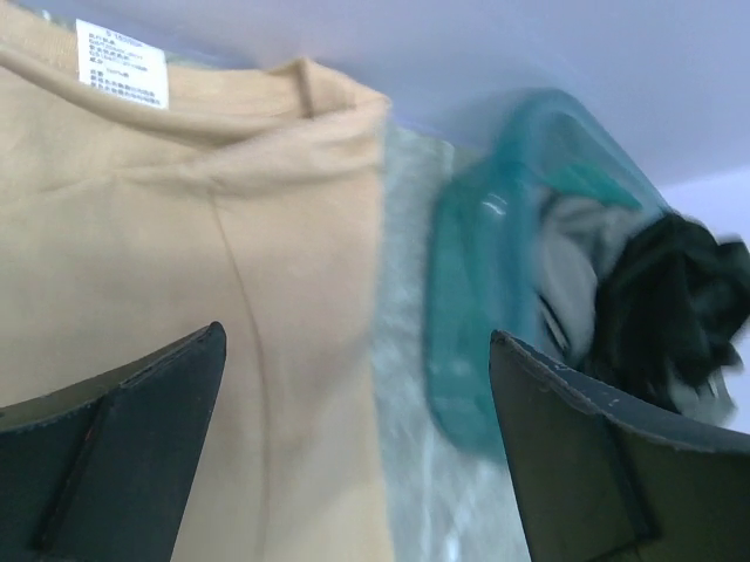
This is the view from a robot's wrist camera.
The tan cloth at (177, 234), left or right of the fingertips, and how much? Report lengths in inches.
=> left: 3.0 in
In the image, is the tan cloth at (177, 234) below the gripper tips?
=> no
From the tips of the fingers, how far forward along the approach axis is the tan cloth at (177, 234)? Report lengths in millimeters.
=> about 54 mm
